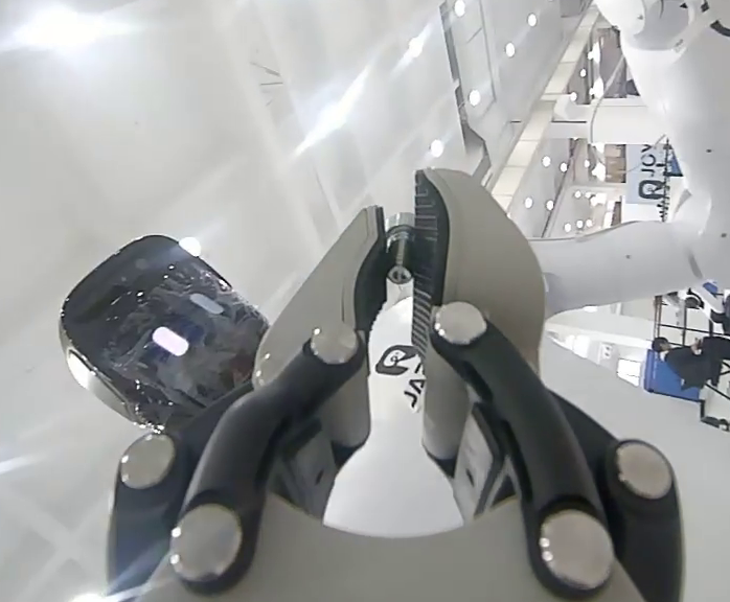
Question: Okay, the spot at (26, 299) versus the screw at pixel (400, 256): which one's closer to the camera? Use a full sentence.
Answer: In the comparison between the spot at (26, 299) and the screw at pixel (400, 256), the closer to the camera is the screw at pixel (400, 256).

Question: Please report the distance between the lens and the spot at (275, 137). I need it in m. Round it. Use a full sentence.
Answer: The spot at (275, 137) is at a depth of 4.4 meters.

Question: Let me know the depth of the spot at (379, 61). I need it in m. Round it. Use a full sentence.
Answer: The camera depth at the spot at (379, 61) is 5.0 meters.

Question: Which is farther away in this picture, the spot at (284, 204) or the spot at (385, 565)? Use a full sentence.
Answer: Of the spot at (284, 204) and the spot at (385, 565), the more distant from the viewpoint is the spot at (284, 204).

